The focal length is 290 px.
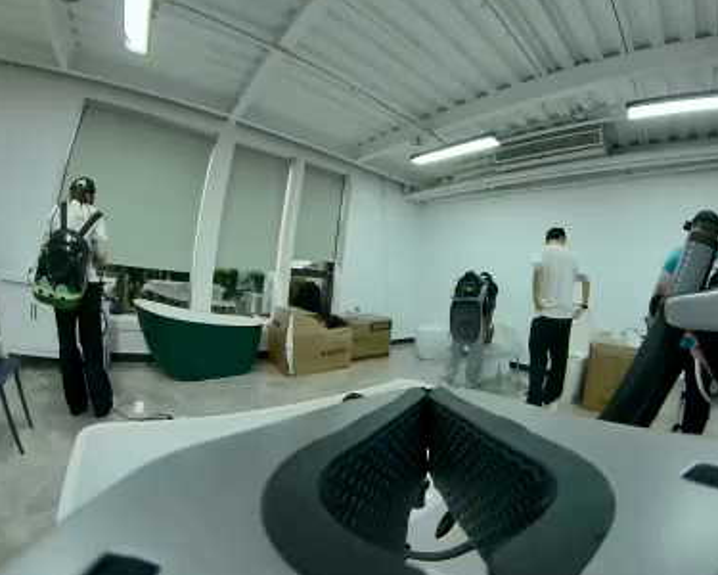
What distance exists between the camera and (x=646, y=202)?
2.112 metres

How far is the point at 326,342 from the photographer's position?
318.7 centimetres

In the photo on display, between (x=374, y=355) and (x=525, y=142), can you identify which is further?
(x=374, y=355)

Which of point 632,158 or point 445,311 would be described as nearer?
point 632,158

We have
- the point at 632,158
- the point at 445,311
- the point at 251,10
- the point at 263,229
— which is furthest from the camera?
the point at 445,311

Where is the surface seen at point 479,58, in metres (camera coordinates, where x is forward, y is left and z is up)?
(1.670, -0.858, 1.759)

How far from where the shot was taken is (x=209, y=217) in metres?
3.108

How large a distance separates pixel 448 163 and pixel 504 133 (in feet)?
3.793

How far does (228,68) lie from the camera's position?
85.81 inches

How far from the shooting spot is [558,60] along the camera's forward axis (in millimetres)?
1436

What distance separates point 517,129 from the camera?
2.470 meters

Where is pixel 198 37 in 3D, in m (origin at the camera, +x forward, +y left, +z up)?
(1.749, 1.406, 1.906)

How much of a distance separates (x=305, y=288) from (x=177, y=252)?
1599mm

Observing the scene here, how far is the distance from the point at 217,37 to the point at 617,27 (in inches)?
116.63

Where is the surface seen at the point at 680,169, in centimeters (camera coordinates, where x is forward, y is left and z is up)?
(167.0, -325.4, 113.9)

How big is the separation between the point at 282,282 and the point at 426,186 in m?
2.732

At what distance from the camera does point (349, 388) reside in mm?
2826

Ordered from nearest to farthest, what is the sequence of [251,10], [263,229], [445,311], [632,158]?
1. [251,10]
2. [632,158]
3. [263,229]
4. [445,311]

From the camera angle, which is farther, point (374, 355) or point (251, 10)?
point (374, 355)

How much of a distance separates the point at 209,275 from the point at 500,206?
3.786 meters

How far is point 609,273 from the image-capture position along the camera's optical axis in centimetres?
249.1

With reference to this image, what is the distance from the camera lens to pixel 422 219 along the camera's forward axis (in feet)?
15.480

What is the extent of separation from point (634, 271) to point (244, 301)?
4.573 m
